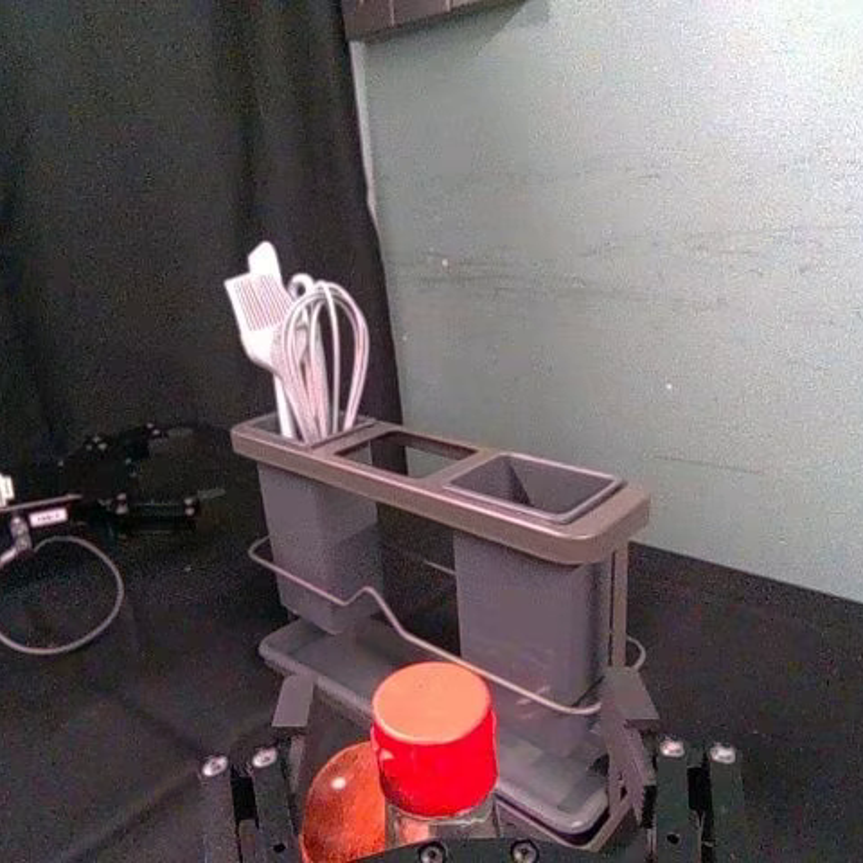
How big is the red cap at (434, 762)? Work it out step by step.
True size ≈ 3.5 cm
Edge pixels: (434, 662), (434, 820)
Size in the image = 820 - 662 = 158 px
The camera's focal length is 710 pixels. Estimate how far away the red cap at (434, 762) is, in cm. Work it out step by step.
Distance from the camera = focal length × true size / size in the image = 710 × 3.5 / 158 = 15.7 cm
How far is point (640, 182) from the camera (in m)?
0.769
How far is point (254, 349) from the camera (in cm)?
38.1
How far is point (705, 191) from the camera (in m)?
0.730
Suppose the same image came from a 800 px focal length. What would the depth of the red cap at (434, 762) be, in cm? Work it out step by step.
Distance from the camera = focal length × true size / size in the image = 800 × 3.5 / 158 = 17.7 cm
